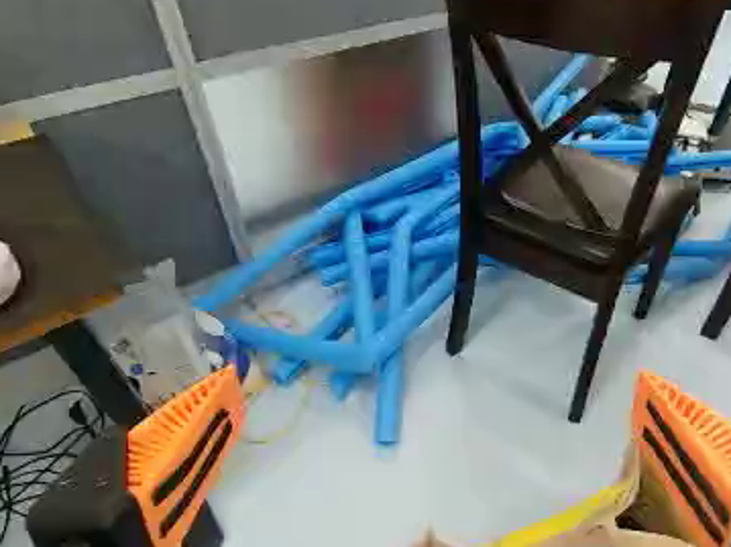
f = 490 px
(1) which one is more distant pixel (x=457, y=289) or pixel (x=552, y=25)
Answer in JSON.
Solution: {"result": "pixel (x=457, y=289)"}
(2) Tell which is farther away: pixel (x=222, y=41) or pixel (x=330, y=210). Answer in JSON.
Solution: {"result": "pixel (x=330, y=210)"}
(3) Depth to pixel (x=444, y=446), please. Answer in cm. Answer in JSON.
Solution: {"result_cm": 108.5}
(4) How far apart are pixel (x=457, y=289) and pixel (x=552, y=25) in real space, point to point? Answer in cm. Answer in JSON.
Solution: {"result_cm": 67.5}
